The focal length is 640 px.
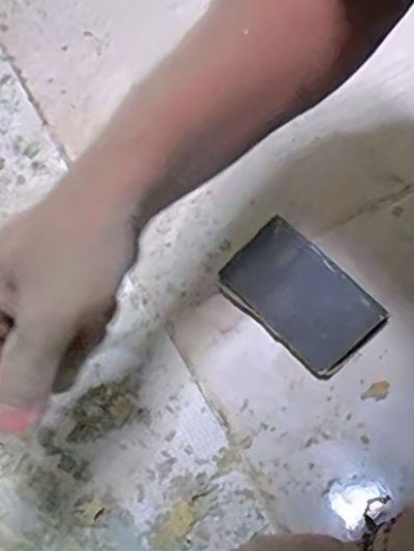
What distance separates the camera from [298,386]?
42.9cm

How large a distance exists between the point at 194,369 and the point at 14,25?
0.414 m

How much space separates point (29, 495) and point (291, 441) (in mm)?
176

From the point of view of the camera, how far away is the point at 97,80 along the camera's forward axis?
0.619m

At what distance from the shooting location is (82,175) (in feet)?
0.995

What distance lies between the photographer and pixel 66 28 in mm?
661

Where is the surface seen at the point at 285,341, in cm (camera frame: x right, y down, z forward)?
(5.7, 4.8, 44.2)

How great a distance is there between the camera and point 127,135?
31.3cm

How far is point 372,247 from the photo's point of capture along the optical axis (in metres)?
0.479

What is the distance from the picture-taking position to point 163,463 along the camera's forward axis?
1.373ft

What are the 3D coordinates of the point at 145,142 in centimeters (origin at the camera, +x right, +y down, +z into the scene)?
(-2.6, -5.8, 31.2)

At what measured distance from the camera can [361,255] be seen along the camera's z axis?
476 millimetres

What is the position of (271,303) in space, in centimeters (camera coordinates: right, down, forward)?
(4.8, 2.3, 45.6)

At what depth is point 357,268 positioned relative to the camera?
470 millimetres
